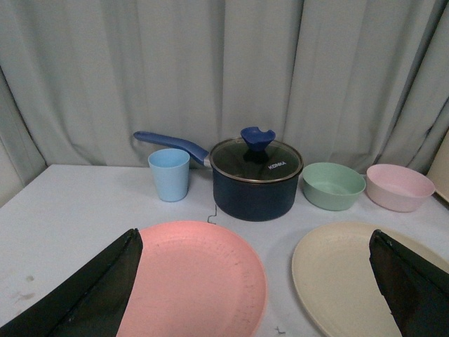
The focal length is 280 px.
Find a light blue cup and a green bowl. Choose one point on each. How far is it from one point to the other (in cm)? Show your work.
Light blue cup: at (175, 179), depth ≈ 51.0 cm
Green bowl: at (334, 186), depth ≈ 59.0 cm
Difference across the image ≈ 32.1 cm
Depth difference = 59.0 - 51.0 = 8.0 cm
Total distance = √(difference across the image² + depth difference²) = √(32.1² + 8.0²) = 33.1 cm
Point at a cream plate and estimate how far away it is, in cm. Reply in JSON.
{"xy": [335, 284], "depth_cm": 37.9}
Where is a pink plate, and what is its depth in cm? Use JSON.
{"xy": [200, 284], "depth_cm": 37.9}
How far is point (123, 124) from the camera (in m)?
0.57
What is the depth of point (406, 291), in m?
0.08
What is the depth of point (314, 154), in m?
0.60
